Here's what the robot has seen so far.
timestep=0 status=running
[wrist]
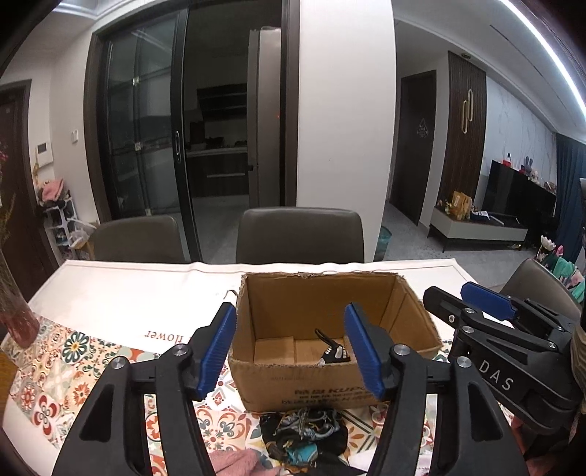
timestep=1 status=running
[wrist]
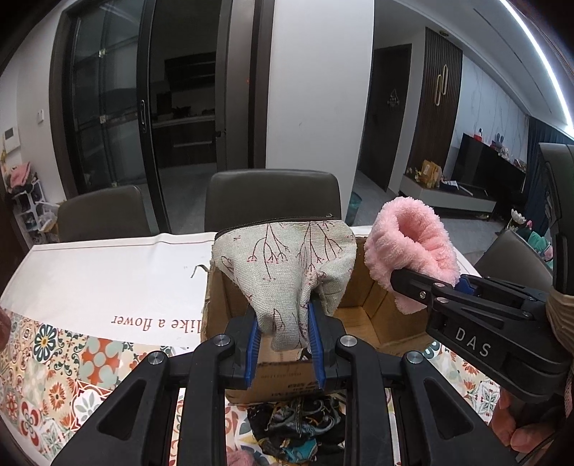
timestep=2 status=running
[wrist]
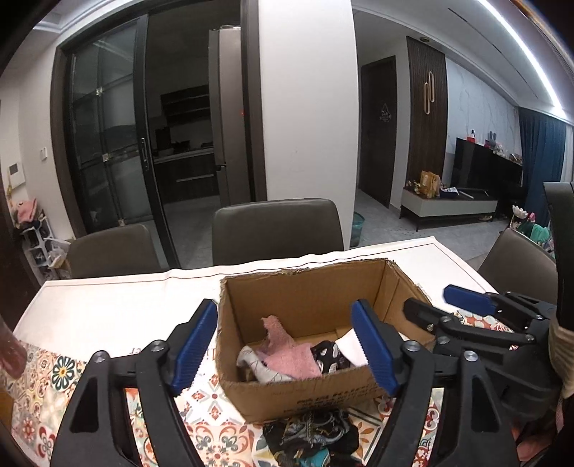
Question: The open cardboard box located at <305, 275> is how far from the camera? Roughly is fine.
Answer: around 283 mm

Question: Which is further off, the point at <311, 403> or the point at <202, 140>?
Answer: the point at <202, 140>

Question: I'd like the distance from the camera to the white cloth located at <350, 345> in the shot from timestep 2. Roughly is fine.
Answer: around 255 mm

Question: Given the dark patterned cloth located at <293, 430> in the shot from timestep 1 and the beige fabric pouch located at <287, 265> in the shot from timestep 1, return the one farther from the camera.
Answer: the dark patterned cloth

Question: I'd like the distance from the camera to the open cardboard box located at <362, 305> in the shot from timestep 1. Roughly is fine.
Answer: around 355 mm

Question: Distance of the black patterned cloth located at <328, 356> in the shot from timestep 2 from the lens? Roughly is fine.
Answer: around 254 mm

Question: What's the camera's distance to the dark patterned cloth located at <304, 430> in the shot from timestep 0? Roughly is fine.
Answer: around 192 mm

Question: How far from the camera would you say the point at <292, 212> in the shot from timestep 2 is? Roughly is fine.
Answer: around 618 mm

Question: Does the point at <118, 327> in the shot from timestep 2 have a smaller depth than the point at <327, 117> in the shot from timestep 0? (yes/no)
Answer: yes

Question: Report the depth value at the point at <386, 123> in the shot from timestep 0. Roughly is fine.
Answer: around 1119 mm

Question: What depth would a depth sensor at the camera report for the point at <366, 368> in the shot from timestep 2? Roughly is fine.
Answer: around 159 mm

